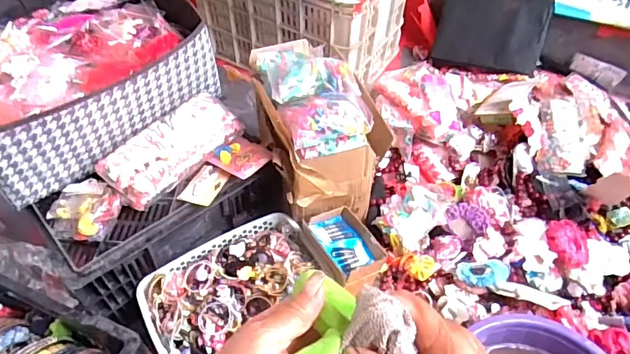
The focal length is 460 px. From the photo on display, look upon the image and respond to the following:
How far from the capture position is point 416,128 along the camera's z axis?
106.9 cm

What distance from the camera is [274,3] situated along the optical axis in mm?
1102

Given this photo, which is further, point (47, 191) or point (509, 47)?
point (509, 47)

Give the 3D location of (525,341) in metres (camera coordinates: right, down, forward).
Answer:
(0.355, 0.277, 0.781)

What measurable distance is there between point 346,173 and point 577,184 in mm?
522

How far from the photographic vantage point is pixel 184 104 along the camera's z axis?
0.81m

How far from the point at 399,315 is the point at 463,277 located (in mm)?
643

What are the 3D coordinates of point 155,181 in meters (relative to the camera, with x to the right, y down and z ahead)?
(-0.249, 0.007, 0.723)

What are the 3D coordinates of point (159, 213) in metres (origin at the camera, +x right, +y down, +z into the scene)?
(-0.259, 0.061, 0.776)

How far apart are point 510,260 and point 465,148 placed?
302 millimetres

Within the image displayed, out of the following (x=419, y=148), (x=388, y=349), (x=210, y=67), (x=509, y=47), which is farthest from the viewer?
(x=509, y=47)

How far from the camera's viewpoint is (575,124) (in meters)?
1.06

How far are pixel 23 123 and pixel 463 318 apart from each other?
73.9 cm

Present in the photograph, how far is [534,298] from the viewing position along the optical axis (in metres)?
0.78

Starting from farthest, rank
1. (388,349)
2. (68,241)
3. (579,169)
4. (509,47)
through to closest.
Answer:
1. (509,47)
2. (579,169)
3. (68,241)
4. (388,349)

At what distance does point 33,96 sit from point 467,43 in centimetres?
107.9

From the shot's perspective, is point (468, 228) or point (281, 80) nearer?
point (281, 80)

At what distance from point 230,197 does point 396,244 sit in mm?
329

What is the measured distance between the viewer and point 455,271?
880 mm

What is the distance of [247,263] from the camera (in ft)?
2.61

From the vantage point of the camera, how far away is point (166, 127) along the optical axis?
30.36 inches

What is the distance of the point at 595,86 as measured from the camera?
1.29 metres

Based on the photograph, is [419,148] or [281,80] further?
[419,148]
